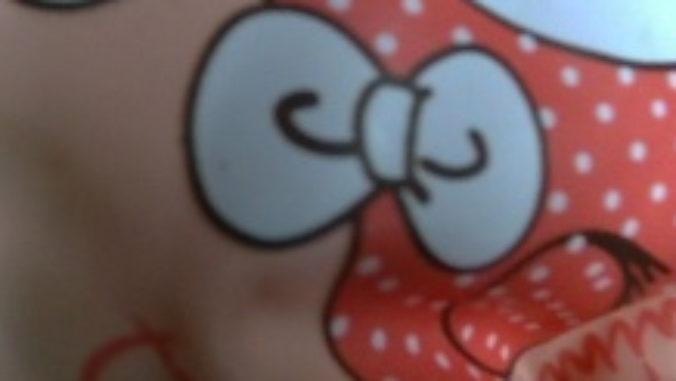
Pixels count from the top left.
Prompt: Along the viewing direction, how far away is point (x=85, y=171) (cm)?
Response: 4.9 cm.

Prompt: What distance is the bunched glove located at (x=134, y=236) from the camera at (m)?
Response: 0.050 m.

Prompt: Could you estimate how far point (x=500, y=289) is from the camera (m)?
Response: 0.056 m.

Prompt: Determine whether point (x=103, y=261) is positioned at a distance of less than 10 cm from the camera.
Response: Yes.

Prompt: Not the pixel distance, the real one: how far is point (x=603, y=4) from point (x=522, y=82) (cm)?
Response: 1.0 cm.

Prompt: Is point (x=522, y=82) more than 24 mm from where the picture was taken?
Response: Yes.

